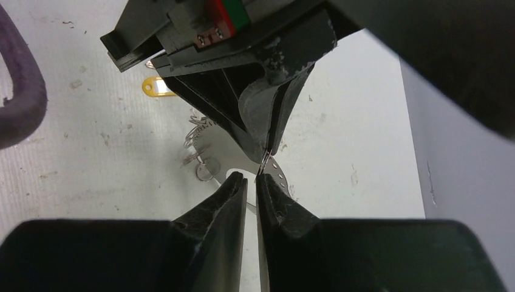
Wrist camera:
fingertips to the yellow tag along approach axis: 158 millimeters.
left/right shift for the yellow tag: Left 111 millimeters.
